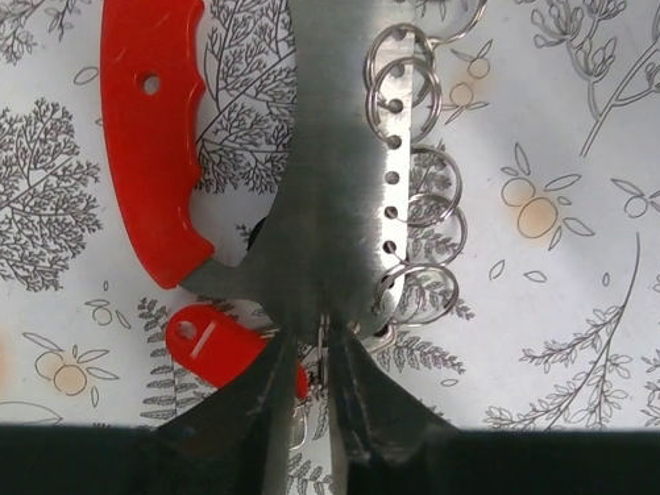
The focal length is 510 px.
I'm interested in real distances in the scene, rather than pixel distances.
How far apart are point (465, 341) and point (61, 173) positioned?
135 mm

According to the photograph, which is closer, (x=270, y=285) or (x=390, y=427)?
(x=390, y=427)

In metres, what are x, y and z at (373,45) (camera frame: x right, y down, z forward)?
(0.013, -0.058, 0.151)

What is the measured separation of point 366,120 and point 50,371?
0.418ft

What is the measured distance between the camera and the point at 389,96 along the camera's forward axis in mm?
152

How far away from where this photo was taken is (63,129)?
0.502 ft

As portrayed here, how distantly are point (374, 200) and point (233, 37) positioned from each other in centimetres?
6.3

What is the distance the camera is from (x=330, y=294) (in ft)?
0.517

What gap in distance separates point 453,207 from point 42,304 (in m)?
0.132

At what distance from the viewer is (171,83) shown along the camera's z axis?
148 millimetres

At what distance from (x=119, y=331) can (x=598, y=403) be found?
0.156 metres

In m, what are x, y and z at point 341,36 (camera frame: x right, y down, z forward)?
(0.003, -0.061, 0.150)

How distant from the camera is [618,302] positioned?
161mm

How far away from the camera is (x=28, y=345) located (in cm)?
16.0

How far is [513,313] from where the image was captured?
0.161 meters

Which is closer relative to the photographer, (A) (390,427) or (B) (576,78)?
(A) (390,427)

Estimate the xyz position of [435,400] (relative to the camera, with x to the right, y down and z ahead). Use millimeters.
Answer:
(34, 50, 163)

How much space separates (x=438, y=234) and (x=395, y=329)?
32mm

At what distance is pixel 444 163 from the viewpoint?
0.155 metres

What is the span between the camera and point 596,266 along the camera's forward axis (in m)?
0.159
